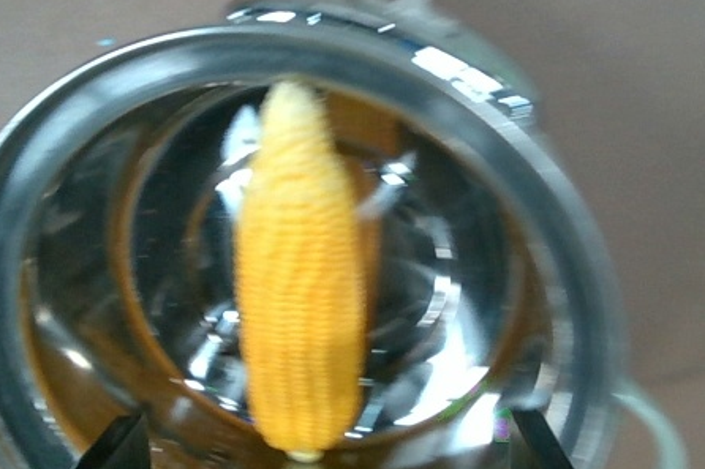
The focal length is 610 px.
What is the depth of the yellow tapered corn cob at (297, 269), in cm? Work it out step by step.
True span ≈ 4.5 cm
Edge pixels: (235, 274), (364, 265)
Span in pixels = √((364 - 235)² + (274 - 265)²) = 129 px
Depth = focal length × true span / span in pixels = 610 × 4.5 / 129 = 21.3 cm
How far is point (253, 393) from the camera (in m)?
0.234
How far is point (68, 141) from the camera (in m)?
0.183
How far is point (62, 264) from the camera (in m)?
0.215
